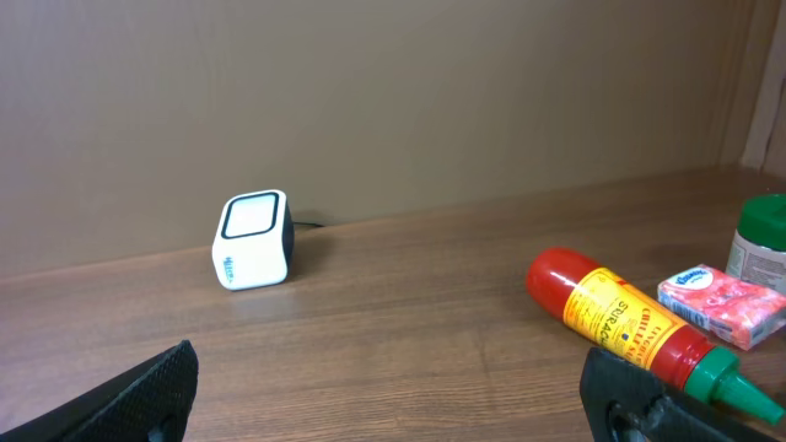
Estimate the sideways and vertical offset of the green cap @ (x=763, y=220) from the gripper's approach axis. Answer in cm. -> right: 30.4; down: 6.3
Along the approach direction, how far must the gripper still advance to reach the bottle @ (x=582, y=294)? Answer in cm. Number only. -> 19.8
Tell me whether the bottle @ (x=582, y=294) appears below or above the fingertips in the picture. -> above
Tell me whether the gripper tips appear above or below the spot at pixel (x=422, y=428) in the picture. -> above
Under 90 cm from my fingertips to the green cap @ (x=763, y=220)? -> yep
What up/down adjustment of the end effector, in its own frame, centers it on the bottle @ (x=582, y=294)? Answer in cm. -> down: 11.8
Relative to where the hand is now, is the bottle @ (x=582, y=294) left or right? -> right
